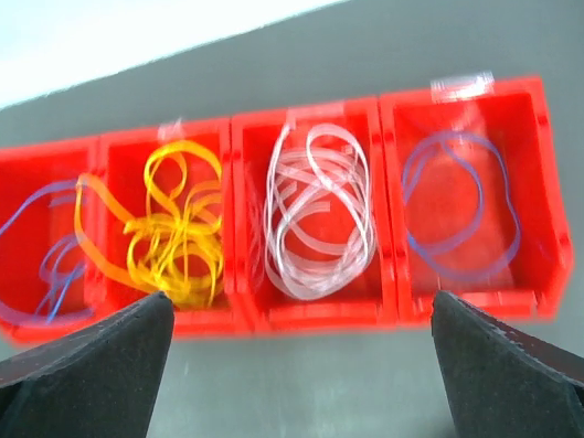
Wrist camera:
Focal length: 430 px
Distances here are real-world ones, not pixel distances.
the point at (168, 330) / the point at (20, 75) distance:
50.2 cm
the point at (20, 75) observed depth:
51.6 cm
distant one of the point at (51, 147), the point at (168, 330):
the point at (51, 147)
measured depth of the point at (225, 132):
36.3 cm
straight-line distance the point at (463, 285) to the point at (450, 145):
12.8 cm
